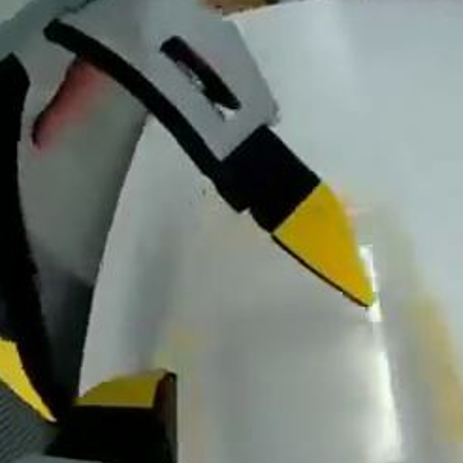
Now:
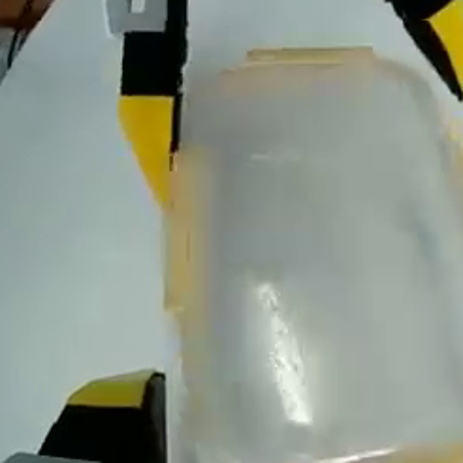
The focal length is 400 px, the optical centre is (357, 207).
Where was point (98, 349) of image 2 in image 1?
[302, 313]
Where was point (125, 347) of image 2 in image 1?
[327, 309]
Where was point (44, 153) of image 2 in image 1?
hidden
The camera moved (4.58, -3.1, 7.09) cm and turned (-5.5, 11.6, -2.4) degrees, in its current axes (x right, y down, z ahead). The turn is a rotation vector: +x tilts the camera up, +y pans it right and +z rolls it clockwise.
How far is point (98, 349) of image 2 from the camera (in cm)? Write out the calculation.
In image 1: (302, 313)
Lens distortion: too large to triangulate
Depth by eye: about 15.9 cm
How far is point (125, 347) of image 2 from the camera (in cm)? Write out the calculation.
In image 1: (327, 309)
Lens distortion: too large to triangulate
Depth by eye: about 16.3 cm
